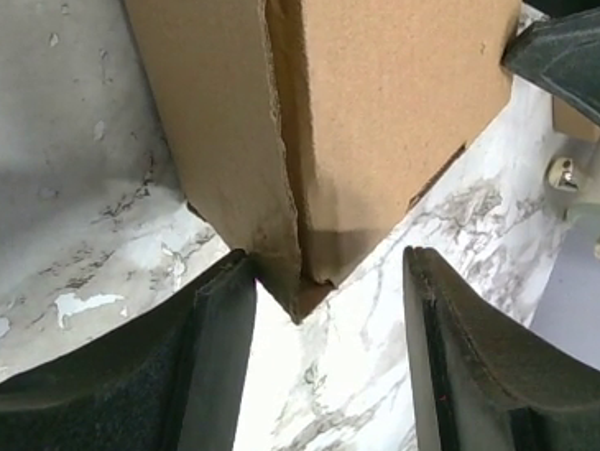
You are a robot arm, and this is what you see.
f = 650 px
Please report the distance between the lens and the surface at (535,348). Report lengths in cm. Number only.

8.5

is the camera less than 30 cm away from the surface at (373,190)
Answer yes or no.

yes

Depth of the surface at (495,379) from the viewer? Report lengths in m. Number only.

0.073

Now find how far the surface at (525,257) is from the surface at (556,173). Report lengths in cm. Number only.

9.4

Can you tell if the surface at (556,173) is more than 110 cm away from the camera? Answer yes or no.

no

